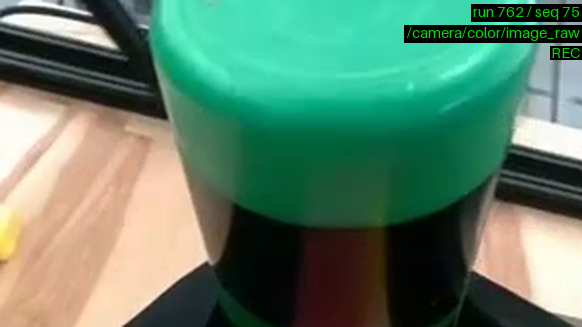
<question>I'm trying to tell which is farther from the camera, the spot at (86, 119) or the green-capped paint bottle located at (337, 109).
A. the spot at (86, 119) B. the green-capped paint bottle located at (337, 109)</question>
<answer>A.</answer>
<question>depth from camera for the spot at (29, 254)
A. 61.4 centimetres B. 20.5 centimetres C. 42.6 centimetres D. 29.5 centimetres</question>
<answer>C.</answer>
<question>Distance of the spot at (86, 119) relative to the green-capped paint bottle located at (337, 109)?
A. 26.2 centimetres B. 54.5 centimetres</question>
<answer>B.</answer>
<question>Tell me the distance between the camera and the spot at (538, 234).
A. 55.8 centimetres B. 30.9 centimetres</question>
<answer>A.</answer>
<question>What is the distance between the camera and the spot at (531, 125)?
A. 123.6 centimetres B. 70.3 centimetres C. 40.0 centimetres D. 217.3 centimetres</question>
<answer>B.</answer>
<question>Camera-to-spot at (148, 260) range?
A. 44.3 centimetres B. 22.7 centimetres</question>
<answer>A.</answer>
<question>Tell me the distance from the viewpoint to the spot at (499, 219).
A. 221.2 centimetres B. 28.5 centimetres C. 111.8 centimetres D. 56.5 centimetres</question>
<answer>D.</answer>
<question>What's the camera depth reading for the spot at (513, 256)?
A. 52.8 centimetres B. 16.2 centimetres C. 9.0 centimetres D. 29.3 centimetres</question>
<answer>A.</answer>
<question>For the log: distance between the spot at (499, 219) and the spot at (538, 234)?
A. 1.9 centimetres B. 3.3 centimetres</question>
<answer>B.</answer>
